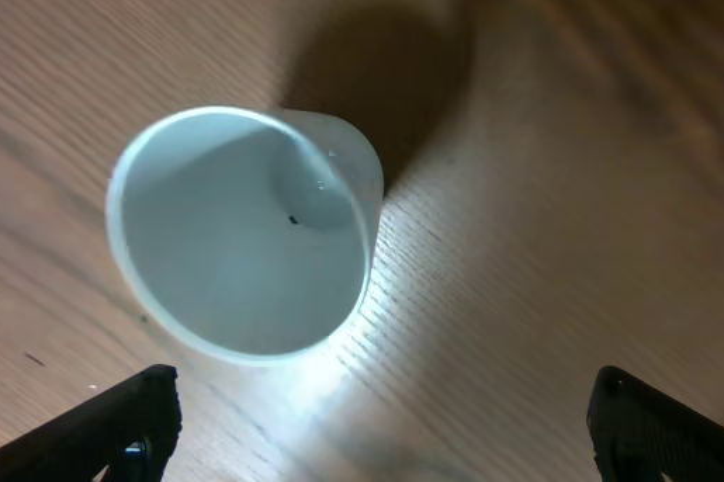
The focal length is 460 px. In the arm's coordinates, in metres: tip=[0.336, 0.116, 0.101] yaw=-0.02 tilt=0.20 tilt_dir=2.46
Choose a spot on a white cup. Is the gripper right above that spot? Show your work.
White cup: pixel (228, 257)
Spot straight below the gripper: (418, 222)
Gap right in the image ≈ -0.059 m
Gap up in the image ≈ 0.004 m
Image right, in the arm's axes = (cos(yaw), sin(yaw)) = (cos(-0.02), sin(-0.02)) = (1.000, -0.020)
Image up, in the arm's axes = (-sin(yaw), cos(yaw)) = (0.020, 1.000)
Move = gap right × image right + gap up × image up = -0.059 × (1.000, -0.020) + 0.004 × (0.020, 1.000) = (-0.059, 0.005) m
New position = tip + move = (0.336, 0.116) + (-0.059, 0.005) = (0.277, 0.121) m
Length of the move = √((-0.059)² + 0.005²) = 0.059 m
Lined up (within 0.02 m)? 0.059 ≥ 0.02, so no
